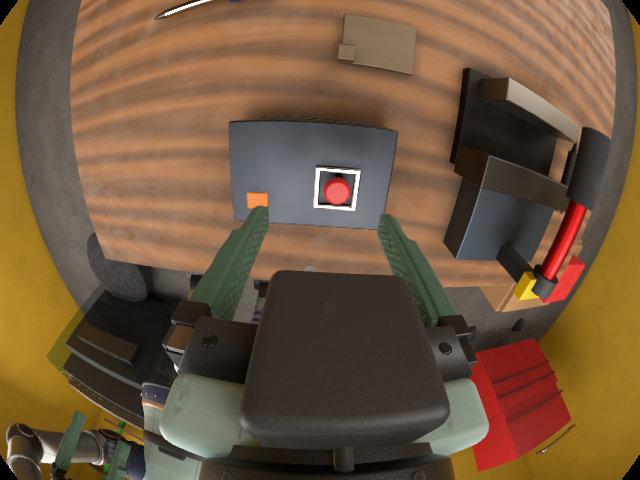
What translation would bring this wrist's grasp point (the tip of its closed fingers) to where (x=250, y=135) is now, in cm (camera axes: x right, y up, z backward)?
(-7.6, 9.5, -5.1)

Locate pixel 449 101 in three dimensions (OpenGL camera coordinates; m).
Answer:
(0.172, 0.184, -0.236)

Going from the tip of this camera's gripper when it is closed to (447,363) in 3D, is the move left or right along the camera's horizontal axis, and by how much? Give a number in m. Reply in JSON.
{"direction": "right", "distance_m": 0.033}

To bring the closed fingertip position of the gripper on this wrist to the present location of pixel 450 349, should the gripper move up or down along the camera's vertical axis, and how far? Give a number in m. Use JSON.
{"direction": "down", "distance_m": 0.047}

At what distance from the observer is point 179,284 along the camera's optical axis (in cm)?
145.9

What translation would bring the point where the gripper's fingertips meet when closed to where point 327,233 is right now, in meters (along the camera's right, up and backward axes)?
(0.008, -0.005, -0.174)

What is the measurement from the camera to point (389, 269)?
0.376 m

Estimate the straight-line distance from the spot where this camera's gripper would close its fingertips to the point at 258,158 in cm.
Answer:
11.9

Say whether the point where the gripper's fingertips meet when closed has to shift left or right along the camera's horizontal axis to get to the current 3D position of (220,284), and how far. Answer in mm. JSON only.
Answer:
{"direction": "left", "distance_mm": 44}

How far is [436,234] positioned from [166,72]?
0.475 m

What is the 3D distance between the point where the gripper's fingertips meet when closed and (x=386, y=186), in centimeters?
11.5

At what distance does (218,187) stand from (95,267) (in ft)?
6.057

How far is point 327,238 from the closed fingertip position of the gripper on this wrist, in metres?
0.179

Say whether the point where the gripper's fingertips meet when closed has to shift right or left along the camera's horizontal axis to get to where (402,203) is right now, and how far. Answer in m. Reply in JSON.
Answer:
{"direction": "right", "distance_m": 0.115}

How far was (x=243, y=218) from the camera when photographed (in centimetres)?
26.9

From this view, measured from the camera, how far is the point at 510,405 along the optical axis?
1026mm

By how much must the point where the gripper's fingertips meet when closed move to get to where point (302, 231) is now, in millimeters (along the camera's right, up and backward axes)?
(-29, -2, -172)

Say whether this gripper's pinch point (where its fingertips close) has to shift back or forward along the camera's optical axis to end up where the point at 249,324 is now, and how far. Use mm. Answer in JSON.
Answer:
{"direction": "back", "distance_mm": 106}

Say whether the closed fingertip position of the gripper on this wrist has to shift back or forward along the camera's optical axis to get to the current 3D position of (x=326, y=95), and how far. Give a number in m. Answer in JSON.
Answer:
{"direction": "forward", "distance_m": 0.075}

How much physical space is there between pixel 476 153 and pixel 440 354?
0.255 m
